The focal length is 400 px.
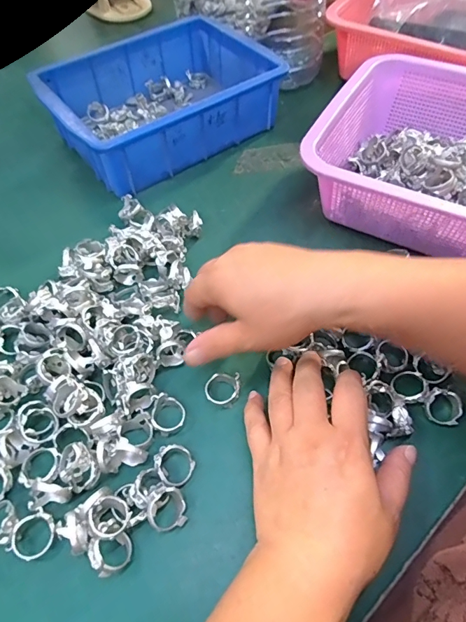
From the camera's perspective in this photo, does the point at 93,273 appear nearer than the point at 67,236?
Yes

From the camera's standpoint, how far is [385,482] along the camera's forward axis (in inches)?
9.50

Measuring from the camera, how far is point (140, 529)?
26.0 centimetres

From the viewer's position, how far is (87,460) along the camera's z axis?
26.7cm

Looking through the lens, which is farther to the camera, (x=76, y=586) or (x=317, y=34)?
(x=317, y=34)

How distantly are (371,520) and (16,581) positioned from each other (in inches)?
8.32

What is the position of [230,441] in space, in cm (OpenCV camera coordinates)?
(-0.2, 9.3, 28.8)

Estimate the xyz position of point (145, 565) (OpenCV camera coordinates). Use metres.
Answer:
(-0.054, 0.157, 0.249)

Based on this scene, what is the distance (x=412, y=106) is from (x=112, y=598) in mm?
518

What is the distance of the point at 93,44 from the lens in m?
0.653

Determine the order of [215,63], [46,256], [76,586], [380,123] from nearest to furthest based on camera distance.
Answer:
1. [76,586]
2. [46,256]
3. [380,123]
4. [215,63]

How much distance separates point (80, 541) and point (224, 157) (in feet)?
1.308

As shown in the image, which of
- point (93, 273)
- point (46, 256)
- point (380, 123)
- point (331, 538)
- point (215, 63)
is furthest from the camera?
point (215, 63)

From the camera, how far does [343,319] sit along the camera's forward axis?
23.1 centimetres

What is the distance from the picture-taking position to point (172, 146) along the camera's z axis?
0.423m

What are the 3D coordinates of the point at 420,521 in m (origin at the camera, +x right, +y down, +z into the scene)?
(0.121, 0.135, 0.259)

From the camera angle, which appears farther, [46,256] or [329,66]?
[329,66]

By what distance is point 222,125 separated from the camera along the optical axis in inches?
17.59

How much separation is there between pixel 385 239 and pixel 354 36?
0.282m

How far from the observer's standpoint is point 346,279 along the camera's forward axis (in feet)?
0.731

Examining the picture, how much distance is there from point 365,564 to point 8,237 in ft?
1.367

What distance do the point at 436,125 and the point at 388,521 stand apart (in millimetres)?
412

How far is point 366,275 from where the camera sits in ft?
0.728
